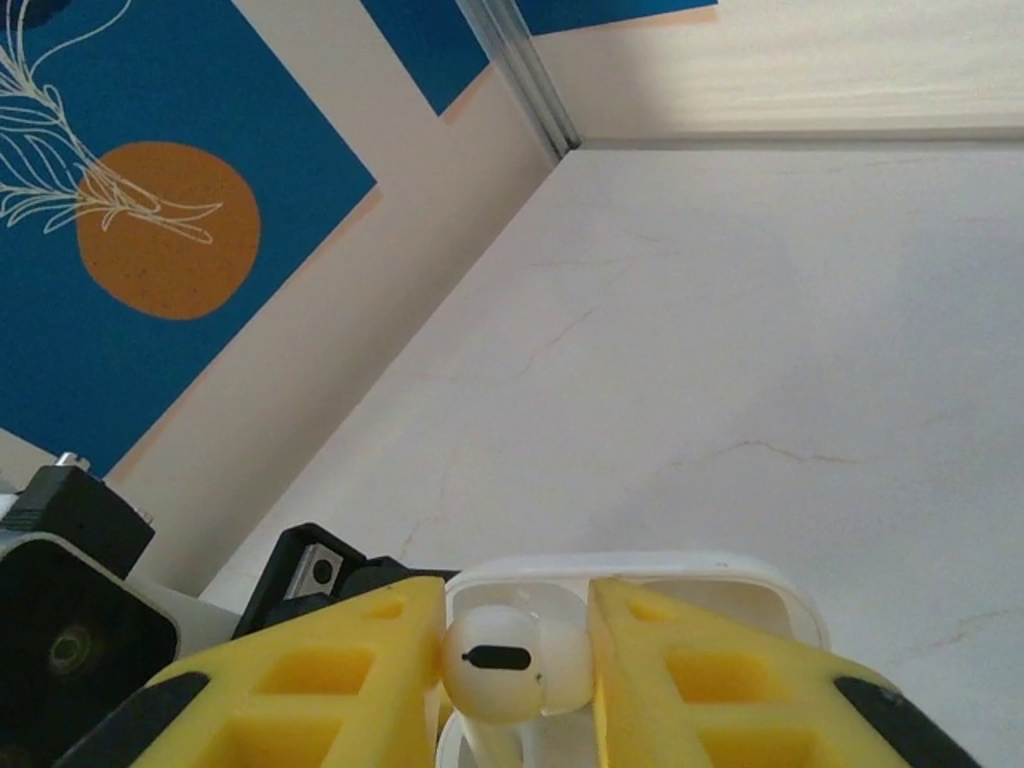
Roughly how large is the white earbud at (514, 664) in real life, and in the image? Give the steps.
True span ≈ 2.0 cm
Edges: (442, 664), (591, 664)
Span in the image = 591 − 442 = 149 px
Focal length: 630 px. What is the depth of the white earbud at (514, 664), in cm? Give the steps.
Distance = focal length × true span / span in the image = 630 × 2.0 / 149 = 8.5 cm
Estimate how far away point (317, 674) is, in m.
0.072
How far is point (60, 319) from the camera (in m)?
0.542
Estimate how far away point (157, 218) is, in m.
0.569
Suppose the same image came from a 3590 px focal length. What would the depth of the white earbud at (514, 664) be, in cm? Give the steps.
Distance = focal length × true span / span in the image = 3590 × 2.0 / 149 = 48.2 cm
